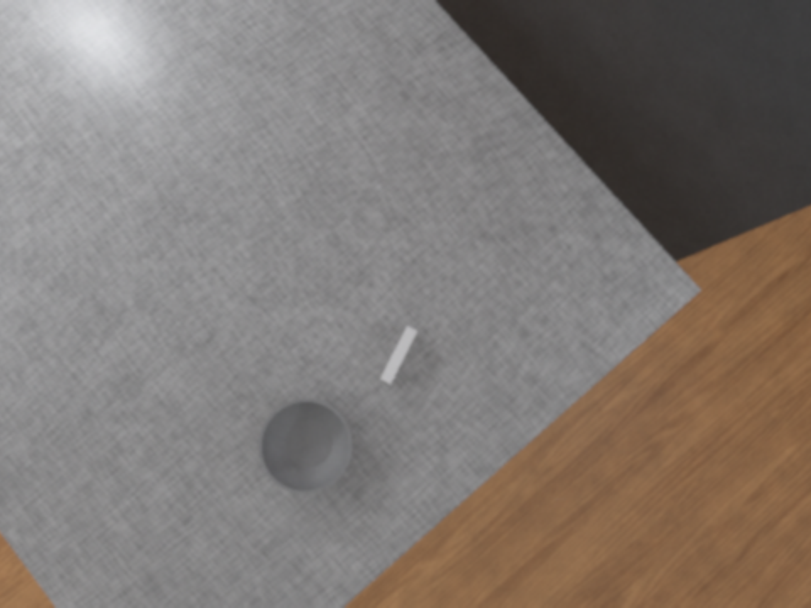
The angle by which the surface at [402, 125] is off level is 0°.
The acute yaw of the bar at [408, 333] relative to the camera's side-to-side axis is 63°.
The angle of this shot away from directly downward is 7°.
